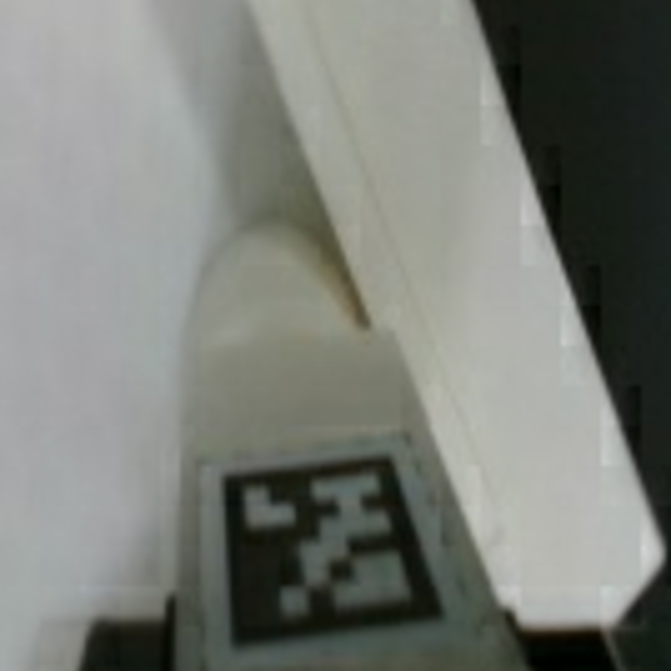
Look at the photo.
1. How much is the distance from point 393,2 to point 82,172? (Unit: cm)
roughly 5.8 centimetres
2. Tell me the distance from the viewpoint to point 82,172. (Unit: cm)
roughly 13.4 centimetres
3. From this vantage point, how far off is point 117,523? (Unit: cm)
roughly 14.6 centimetres
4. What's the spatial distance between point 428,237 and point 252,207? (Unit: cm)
roughly 3.5 centimetres
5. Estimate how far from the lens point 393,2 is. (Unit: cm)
roughly 11.2 centimetres
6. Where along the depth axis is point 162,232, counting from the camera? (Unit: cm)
roughly 13.8 centimetres
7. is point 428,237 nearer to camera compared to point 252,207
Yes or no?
yes
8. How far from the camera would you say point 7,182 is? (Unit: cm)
roughly 13.3 centimetres
